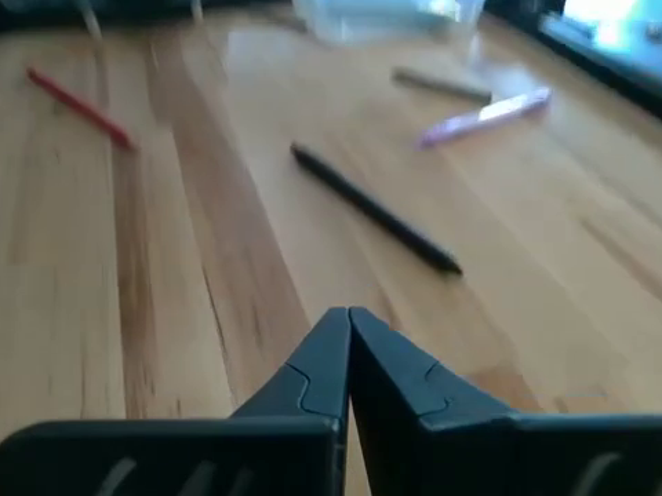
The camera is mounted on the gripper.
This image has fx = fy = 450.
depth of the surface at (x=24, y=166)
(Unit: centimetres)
29.2

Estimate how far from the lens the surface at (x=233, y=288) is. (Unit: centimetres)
23.1

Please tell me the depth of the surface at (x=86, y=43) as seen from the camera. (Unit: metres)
0.425

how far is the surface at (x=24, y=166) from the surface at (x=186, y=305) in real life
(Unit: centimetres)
17.5

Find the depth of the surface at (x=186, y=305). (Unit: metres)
0.223

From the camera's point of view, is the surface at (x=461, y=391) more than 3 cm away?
Yes

